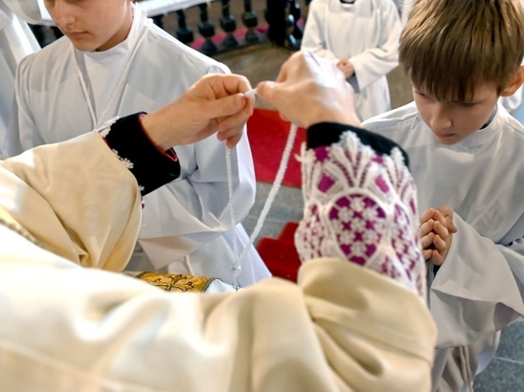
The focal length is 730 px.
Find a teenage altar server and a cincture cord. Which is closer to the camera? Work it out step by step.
Teenage altar server: pixel (356, 31), depth ≈ 288.3 cm
Cincture cord: pixel (265, 206), depth ≈ 124.9 cm
Depths: 124.9 < 288.3
Closer: cincture cord
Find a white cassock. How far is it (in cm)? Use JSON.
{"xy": [147, 88], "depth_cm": 171.1}
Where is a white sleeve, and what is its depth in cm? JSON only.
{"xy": [512, 272], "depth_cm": 149.3}
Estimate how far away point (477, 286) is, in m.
1.462
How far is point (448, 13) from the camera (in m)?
1.419
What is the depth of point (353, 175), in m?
0.998
